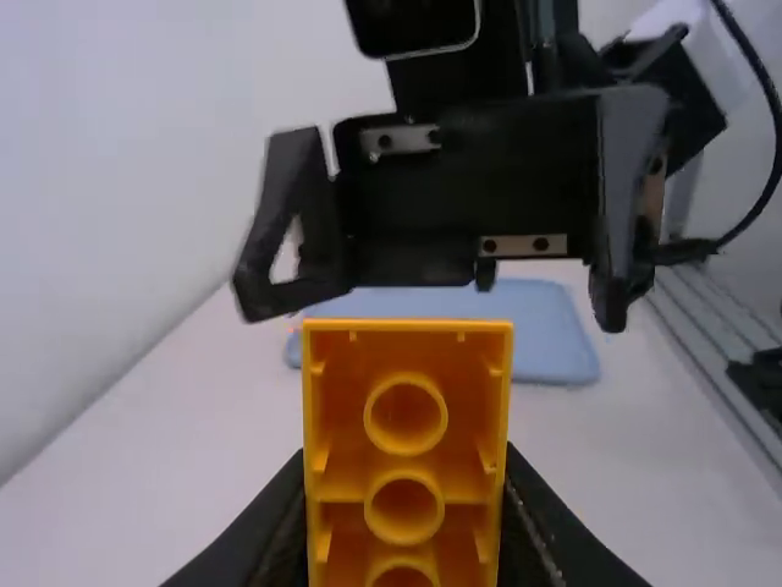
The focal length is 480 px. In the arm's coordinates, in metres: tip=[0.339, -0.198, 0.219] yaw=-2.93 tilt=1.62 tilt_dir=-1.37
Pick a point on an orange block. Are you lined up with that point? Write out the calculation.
Orange block: pixel (406, 396)
Going straight down, the gripper lands at: (403, 471)
Offset right in the image ≈ 0.003 m
Offset up in the image ≈ -0.003 m
Image right, in the arm's axes = (cos(yaw), sin(yaw)) = (cos(-2.93), sin(-2.93)) = (-0.978, -0.210)
Image up, in the arm's axes = (-sin(yaw), cos(yaw)) = (0.210, -0.978)
Move = offset right × image right + offset up × image up = 0.003 × (-0.978, -0.210) + (-0.003) × (0.210, -0.978) = (-0.004, 0.002) m
Goal = tip + move = (0.339, -0.198) + (-0.004, 0.002) = (0.335, -0.196) m
Length of the move = √((-0.004)² + 0.002²) = 0.004 m
Lined up (within 0.02 m)? 0.004 < 0.02, so yes
